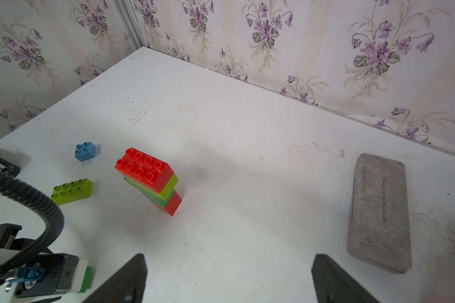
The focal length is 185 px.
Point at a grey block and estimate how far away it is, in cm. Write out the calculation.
Pixel: (378, 212)
Edges: (378, 266), (388, 158)
Apparent span = √((388 − 378)² + (266 − 158)²) = 108 px
Real span ≈ 16.3 cm
Depth = focal length × real span ÷ apparent span = 185 × 16.3 ÷ 108 = 27.9 cm
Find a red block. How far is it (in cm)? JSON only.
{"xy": [148, 179], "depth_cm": 21.2}
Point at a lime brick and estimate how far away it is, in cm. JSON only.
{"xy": [71, 190], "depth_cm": 36.1}
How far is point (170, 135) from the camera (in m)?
0.437
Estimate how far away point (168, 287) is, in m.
0.274
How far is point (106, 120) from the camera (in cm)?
49.4
